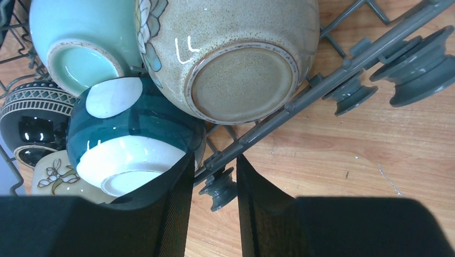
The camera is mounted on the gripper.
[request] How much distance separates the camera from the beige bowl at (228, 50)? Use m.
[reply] 0.098 meters
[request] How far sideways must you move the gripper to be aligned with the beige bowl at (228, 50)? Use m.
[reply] 0.007 meters to the right
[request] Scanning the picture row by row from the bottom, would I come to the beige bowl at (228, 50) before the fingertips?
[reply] no
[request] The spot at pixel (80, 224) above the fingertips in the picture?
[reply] no
